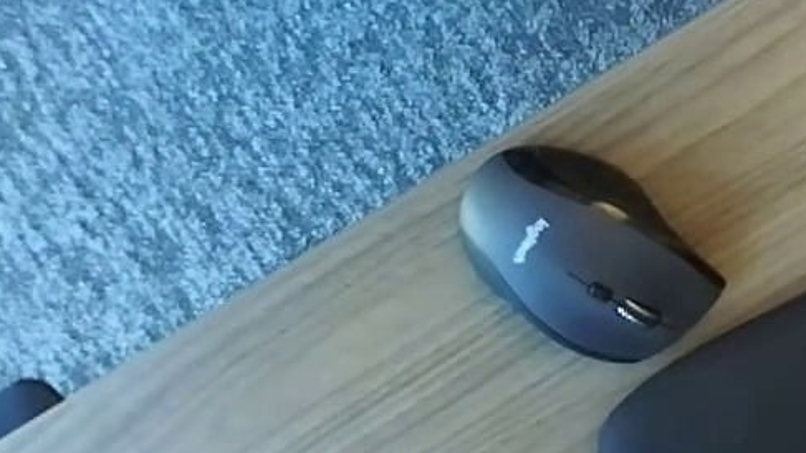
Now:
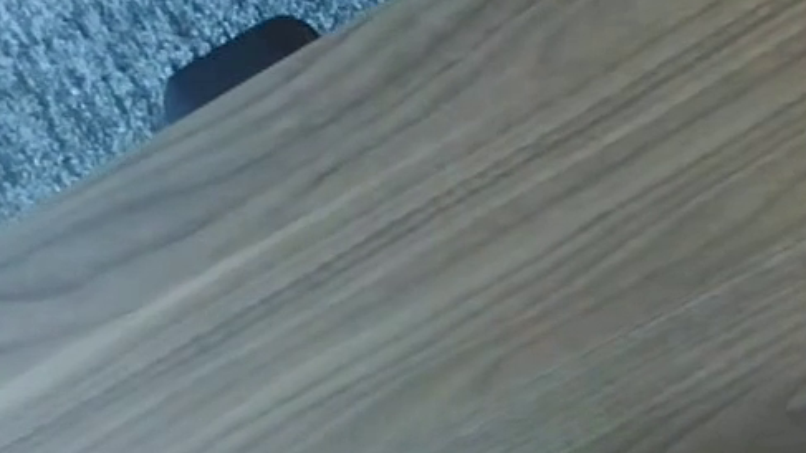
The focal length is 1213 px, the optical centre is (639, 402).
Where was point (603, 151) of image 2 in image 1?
out of view
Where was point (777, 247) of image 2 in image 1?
out of view
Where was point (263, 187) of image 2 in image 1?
out of view
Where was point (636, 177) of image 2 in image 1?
out of view
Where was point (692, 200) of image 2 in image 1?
out of view
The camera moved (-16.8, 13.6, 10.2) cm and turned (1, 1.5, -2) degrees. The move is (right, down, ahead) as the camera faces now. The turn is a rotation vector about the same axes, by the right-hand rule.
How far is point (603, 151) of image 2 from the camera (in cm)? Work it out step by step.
In image 1: out of view, so can't triangulate
Estimated depth ≈ 43.8 cm
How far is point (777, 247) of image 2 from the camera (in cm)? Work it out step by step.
In image 1: out of view, so can't triangulate
Estimated depth ≈ 44.7 cm
